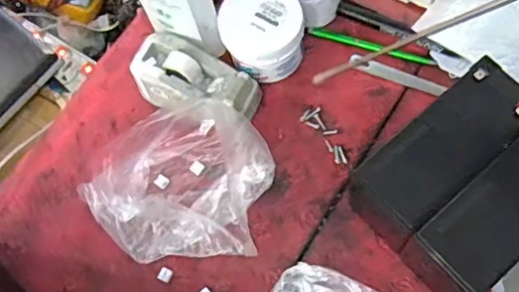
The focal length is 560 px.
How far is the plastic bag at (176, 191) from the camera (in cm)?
49.5
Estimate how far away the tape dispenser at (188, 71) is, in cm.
53.1
